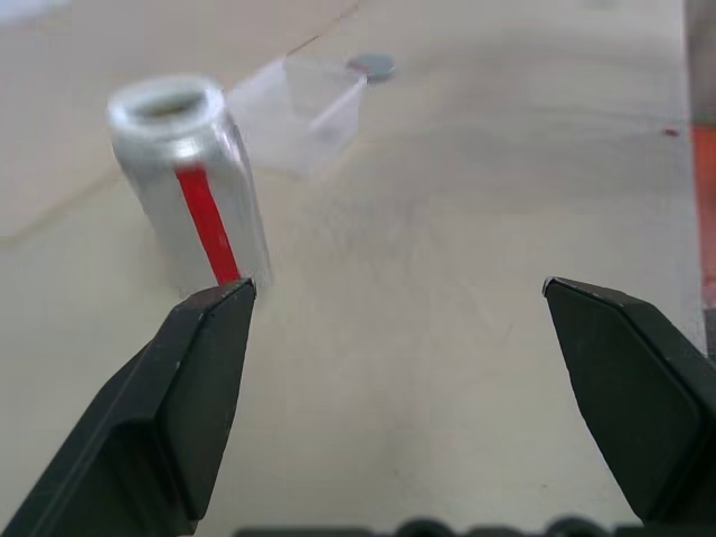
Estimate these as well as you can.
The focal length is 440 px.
From this vantage point, how far off is the point at (157, 376)? (in inches) 2.4 in
how far is the point at (157, 376) from the point at (656, 213) in real life
(in inches) 12.9 in
distance camera the point at (345, 167)
(in inches) 13.0 in
Along the viewing direction, how far away is the point at (650, 501)? (in inches) 2.6 in
Work out how far the point at (293, 248) is from the camera's viewpoint. (in inches) 10.8 in
